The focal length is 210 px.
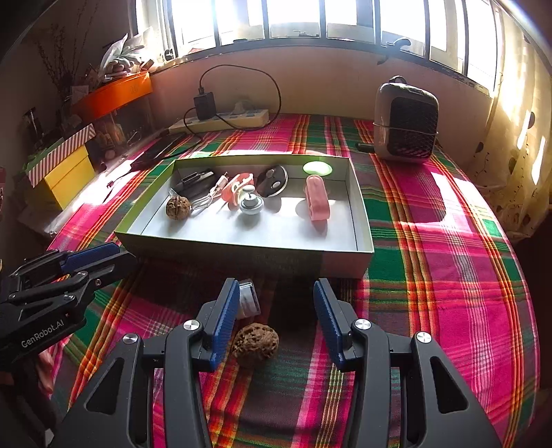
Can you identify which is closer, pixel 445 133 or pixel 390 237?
pixel 390 237

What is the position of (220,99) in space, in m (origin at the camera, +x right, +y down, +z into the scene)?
(-0.154, -0.376, 0.507)

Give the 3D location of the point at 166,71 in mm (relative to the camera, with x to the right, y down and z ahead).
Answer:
(-330, -488, 447)

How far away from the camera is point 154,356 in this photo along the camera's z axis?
62 millimetres

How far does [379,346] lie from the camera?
62 mm

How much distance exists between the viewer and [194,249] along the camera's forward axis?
16.6cm

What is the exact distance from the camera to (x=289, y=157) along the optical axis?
251 millimetres

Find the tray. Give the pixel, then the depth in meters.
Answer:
(362, 220), 0.177 meters

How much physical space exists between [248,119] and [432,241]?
0.42 metres

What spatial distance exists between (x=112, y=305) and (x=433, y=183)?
455 millimetres

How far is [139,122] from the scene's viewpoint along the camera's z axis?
1.612 ft

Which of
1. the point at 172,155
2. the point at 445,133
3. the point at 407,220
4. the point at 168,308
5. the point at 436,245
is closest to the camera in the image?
the point at 168,308

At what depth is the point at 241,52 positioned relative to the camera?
0.40 meters

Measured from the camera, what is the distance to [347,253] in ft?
0.47

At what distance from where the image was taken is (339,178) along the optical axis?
259mm

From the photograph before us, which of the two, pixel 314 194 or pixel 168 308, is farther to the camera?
pixel 314 194

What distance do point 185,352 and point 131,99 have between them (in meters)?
0.64

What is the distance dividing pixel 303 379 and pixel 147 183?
35.3cm
